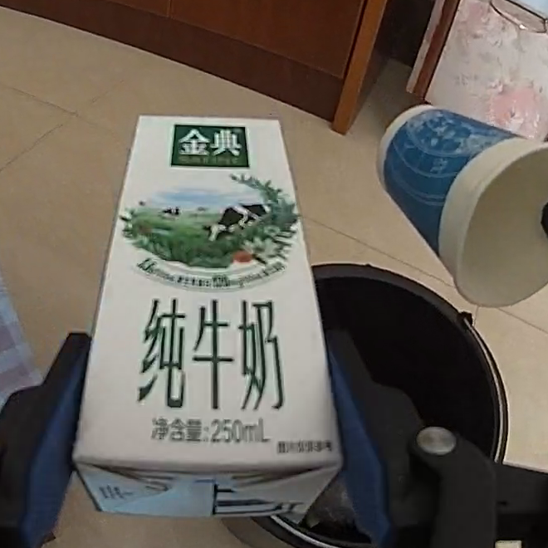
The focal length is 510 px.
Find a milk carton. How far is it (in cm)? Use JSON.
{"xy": [207, 411], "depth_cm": 9.6}
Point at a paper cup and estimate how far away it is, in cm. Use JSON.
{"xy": [474, 186], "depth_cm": 15.8}
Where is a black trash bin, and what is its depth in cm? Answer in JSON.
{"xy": [423, 347], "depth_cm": 42.1}
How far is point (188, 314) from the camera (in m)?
0.114
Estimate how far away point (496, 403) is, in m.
0.330
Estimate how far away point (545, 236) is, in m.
0.171
